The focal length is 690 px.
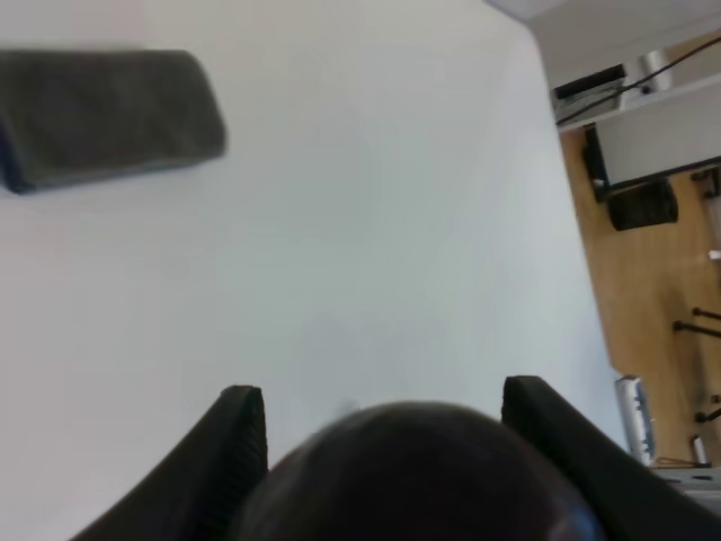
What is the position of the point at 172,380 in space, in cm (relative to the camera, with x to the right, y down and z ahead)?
(-8.9, 5.0, 32.3)

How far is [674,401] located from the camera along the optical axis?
11.276ft

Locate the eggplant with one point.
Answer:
[404, 479]

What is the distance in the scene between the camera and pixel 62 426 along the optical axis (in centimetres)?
27.6

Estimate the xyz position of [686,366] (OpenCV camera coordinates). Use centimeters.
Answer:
(174.1, 50.9, 374.1)

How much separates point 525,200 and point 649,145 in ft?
8.732

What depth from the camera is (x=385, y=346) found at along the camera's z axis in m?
0.464

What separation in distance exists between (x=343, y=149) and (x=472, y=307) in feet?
0.611

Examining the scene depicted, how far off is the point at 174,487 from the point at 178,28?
33.6cm

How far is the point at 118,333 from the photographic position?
0.305 meters

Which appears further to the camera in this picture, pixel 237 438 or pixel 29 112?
pixel 29 112

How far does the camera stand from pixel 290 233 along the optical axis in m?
0.410

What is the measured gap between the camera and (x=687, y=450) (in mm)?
3454

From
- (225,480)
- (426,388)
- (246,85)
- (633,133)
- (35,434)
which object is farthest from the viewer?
(633,133)

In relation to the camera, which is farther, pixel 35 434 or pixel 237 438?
pixel 35 434

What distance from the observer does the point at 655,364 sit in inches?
130.16

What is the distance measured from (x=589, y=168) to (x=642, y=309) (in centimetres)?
74.6

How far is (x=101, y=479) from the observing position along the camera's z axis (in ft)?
0.937
